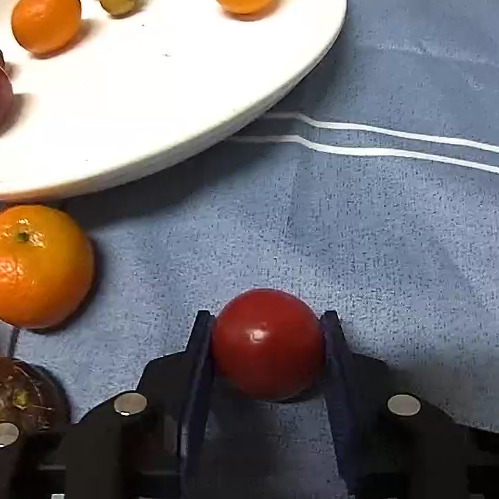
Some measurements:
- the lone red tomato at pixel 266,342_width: 29 millimetres
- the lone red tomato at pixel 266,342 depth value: 102 millimetres
